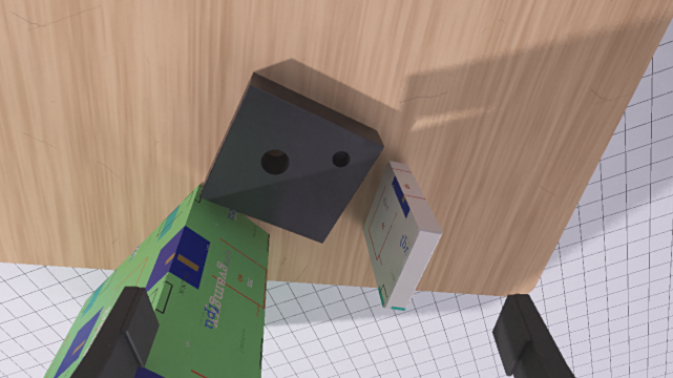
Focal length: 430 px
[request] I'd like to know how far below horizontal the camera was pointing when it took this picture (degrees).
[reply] 58 deg
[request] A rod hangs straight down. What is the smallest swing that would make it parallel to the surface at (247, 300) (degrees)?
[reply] 0 deg
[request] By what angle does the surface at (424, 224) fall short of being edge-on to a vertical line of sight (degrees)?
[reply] 1 deg
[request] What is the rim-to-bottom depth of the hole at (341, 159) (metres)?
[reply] 0.007 meters
